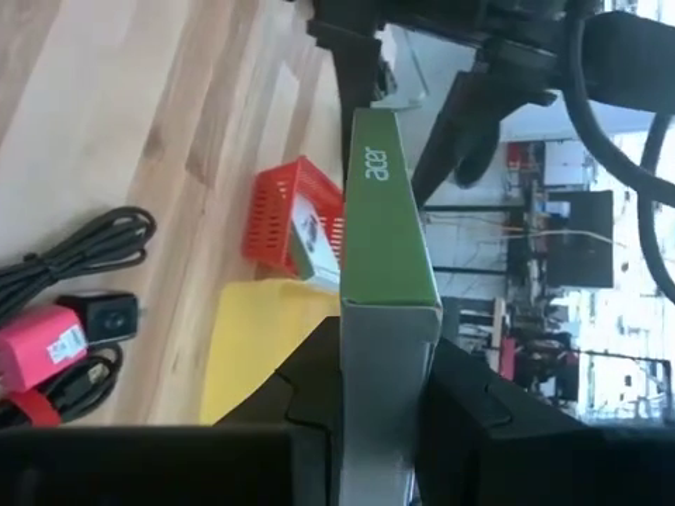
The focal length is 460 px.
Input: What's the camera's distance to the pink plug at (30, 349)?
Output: about 0.235 m
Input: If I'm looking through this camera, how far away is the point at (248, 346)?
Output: about 0.456 m
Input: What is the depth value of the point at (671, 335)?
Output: about 3.102 m
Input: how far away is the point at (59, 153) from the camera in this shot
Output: about 0.279 m
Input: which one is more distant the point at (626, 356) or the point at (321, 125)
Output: the point at (626, 356)
